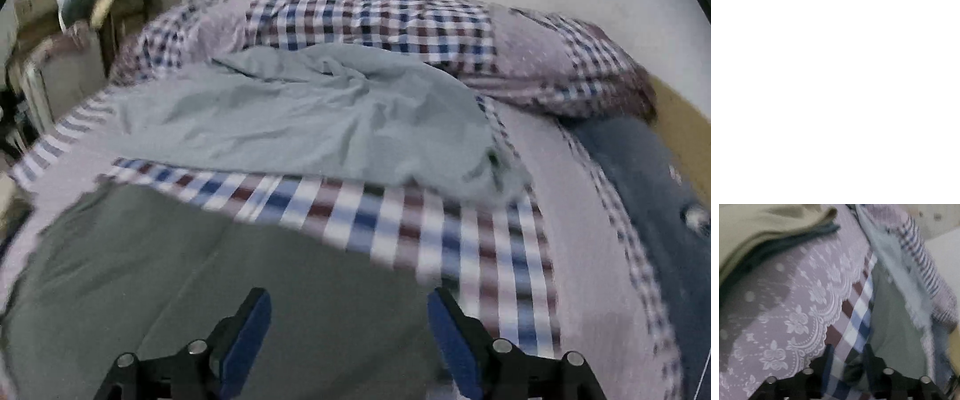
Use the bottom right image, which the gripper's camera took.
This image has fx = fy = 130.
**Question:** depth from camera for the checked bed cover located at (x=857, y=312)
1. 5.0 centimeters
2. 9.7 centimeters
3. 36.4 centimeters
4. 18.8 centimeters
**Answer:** 4. 18.8 centimeters

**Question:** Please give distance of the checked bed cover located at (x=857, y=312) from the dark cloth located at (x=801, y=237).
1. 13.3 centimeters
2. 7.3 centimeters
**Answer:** 1. 13.3 centimeters

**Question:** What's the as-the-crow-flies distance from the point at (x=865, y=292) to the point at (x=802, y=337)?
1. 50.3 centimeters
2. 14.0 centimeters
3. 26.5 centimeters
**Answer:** 2. 14.0 centimeters

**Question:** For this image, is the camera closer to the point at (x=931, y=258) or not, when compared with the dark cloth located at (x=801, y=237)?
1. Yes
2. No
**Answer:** 2. No

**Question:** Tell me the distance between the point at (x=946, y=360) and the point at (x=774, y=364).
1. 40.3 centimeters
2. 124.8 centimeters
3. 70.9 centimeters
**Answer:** 2. 124.8 centimeters

